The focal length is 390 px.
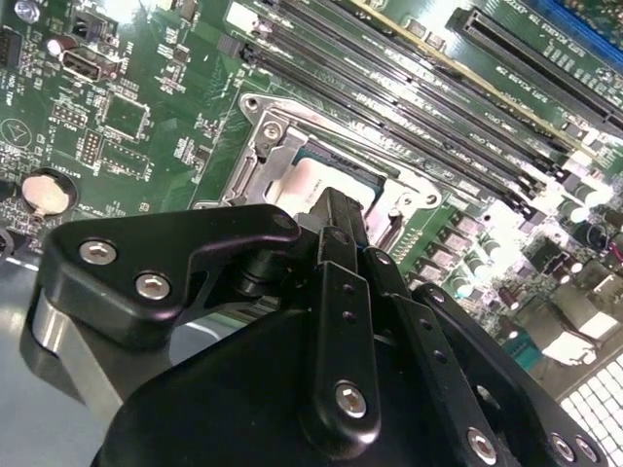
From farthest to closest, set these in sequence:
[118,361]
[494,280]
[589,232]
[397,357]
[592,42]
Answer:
[494,280], [589,232], [592,42], [397,357], [118,361]

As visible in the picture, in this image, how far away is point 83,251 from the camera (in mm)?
68

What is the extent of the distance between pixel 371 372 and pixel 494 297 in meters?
0.178

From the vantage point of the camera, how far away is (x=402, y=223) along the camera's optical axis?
0.188 m

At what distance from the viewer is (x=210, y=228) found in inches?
3.64

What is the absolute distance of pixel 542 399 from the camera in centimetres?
9.0

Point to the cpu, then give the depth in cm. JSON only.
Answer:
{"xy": [307, 181], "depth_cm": 17.3}

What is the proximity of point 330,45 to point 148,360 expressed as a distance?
133 millimetres

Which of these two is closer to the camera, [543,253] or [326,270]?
[326,270]

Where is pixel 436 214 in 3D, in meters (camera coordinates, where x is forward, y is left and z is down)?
(0.192, -0.063, -0.008)

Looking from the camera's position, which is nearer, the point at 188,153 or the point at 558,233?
the point at 188,153

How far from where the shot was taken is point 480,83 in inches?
6.32

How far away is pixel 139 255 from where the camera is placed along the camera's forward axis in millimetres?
74

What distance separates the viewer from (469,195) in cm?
18.8

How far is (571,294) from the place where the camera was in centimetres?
20.7

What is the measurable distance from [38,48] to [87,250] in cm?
13.1

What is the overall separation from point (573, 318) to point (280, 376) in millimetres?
195

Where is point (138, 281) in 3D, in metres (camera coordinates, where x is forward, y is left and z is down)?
(0.069, 0.031, 0.009)
